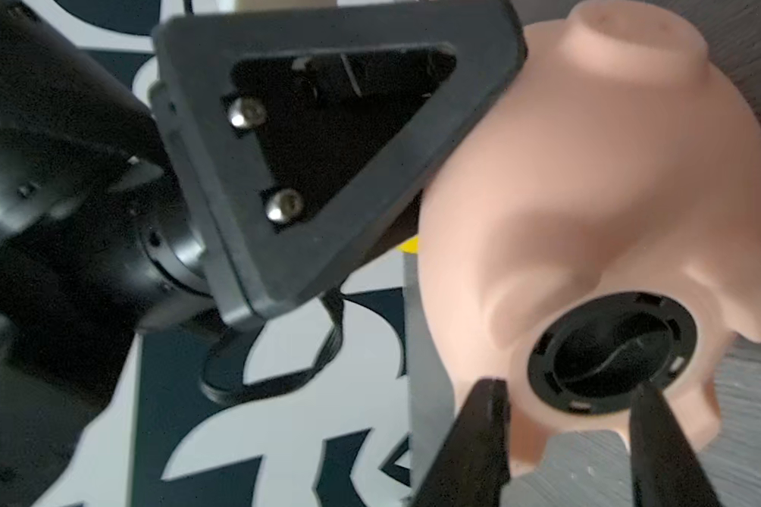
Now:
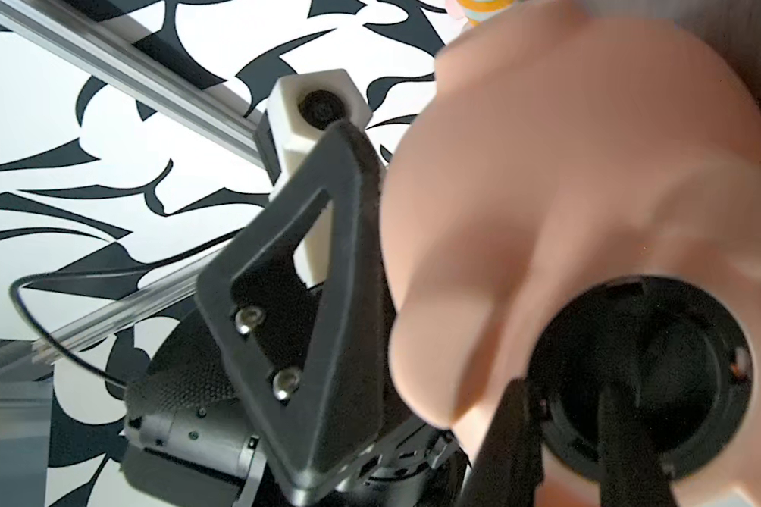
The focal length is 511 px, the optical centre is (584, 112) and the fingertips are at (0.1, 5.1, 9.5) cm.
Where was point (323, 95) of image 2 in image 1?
out of view
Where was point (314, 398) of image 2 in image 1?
[325, 239]
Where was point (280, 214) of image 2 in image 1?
[354, 31]
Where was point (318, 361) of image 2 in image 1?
[349, 207]
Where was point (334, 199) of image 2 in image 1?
[457, 66]
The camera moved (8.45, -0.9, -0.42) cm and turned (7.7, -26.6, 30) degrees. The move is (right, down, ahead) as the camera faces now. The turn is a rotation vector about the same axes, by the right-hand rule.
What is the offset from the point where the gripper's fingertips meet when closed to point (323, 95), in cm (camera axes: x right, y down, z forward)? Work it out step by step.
Same point in image 1: out of view, so can't triangulate
Depth by eye ≈ 21.7 cm
Right of the camera = (x − centre x) × depth / focal length = (323 − 584) × 21.7 / 511 = -11.1 cm
Down from the camera = (y − centre y) × depth / focal length = (95 − 112) × 21.7 / 511 = -0.7 cm
From the fingertips = (right, down, depth) − fingertips = (-11.1, -0.7, 21.7) − (0.1, 5.1, 9.5) = (-11.2, -5.8, 12.2) cm
Between the fingers? no
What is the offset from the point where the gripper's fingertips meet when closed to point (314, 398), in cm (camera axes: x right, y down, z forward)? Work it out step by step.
Same point in image 1: (325, 239)
Lens distortion: small
With the camera's turn undone = (325, 239) rotated by (-7.7, 26.6, -30) degrees = (675, 350)
Parallax in x = 675 − 314 = 361 px
Pixels from centre = 675 − 584 = 91 px
Depth = (focal length × move right − pixels from centre × move ahead) / parallax = (511 × 8.45 − 91 × (-0.42)) / 361 = (4317.95 − (-38.22)) / 361 = 4356.17 / 361 = 12.1 cm
Right of the camera ≈ -6.4 cm
Down from the camera ≈ 6.3 cm
From the fingertips = (right, down, depth) − fingertips = (-6.4, 6.3, 12.1) − (0.1, 5.1, 9.5) = (-6.5, 1.2, 2.6) cm
Between the fingers? no
